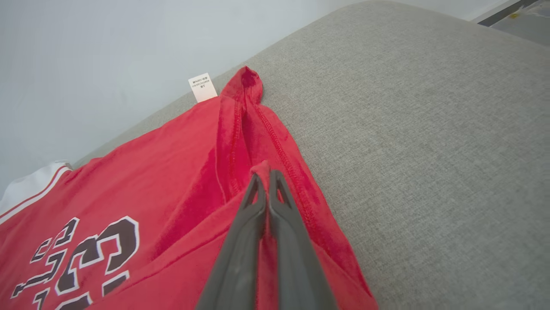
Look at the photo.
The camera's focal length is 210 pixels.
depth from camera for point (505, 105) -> 0.139 meters
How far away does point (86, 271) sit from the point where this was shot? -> 0.157 meters
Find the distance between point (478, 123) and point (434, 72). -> 0.065 meters
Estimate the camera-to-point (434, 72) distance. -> 0.175 meters
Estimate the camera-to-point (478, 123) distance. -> 0.137 meters
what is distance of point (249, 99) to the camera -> 0.202 meters
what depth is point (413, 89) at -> 0.170 meters
